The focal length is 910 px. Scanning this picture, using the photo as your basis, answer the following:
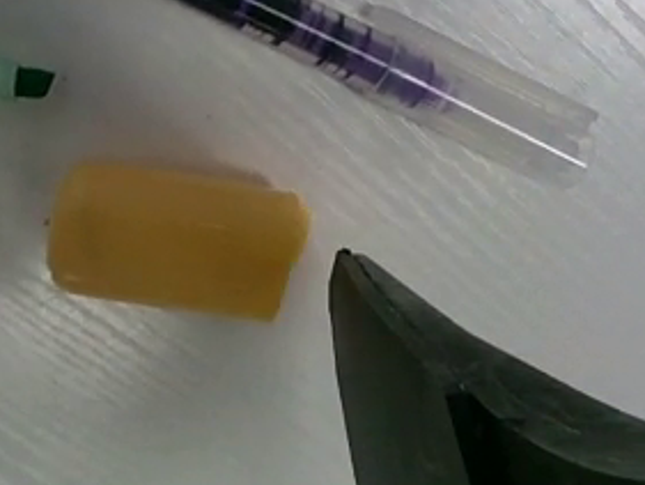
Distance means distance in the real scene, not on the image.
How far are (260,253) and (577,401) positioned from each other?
69 mm

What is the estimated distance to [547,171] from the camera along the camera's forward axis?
6.59 inches

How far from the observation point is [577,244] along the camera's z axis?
17.6 cm

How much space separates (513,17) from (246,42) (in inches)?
1.78

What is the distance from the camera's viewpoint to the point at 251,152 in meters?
0.158

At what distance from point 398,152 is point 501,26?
2.7cm

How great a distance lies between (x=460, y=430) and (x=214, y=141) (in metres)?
0.085

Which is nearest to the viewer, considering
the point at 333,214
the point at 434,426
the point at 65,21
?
the point at 434,426

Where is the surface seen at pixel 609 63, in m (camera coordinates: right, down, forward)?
(0.049, -0.031, 0.163)

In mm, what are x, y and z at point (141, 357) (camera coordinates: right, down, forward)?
(-34, 22, 171)

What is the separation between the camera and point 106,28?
0.145 metres

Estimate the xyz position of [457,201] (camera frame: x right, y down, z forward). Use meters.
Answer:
(0.024, -0.008, 0.168)

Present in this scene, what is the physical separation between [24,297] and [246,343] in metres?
0.042

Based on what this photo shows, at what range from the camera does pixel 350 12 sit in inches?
5.94

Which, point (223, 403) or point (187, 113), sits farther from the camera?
point (223, 403)

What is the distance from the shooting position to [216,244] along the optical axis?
0.489ft

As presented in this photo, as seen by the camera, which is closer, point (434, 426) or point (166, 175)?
point (434, 426)

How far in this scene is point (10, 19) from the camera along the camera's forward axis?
0.141m

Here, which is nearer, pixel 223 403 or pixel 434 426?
pixel 434 426

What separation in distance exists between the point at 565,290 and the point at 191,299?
0.072 metres

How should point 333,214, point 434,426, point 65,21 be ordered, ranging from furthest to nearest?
point 333,214
point 65,21
point 434,426

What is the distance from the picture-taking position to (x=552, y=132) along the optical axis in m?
0.163

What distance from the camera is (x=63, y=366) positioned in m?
0.169
